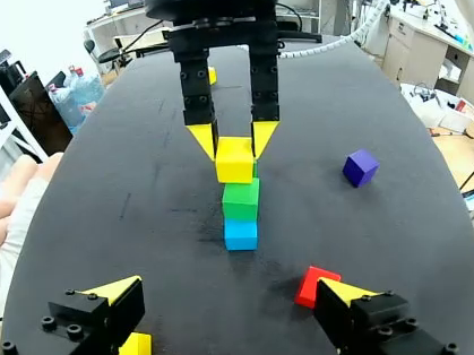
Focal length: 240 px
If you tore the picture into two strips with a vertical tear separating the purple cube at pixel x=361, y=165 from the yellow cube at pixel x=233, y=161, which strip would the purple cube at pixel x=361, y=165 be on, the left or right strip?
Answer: Right
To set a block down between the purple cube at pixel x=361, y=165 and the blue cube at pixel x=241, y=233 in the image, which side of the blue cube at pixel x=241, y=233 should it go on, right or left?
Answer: Right
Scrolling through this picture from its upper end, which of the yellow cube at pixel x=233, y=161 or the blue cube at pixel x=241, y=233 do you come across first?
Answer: The yellow cube
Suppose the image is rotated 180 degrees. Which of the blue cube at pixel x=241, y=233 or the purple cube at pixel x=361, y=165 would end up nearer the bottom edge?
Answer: The purple cube
